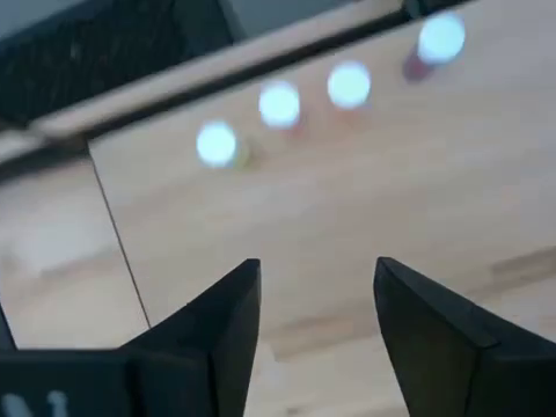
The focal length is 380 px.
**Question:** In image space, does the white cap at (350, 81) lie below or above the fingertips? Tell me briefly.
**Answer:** In the photo, the white cap at (350, 81) is above the fingertips.

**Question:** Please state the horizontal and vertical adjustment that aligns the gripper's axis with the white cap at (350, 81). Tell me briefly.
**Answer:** Move 1.3 inches to the right and 1.9 inches up.

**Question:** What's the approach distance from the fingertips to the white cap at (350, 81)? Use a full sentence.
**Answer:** For the fingertips to be even with the white cap at (350, 81), the arm must advance 5.9 inches.

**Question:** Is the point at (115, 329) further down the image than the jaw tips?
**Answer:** Yes.

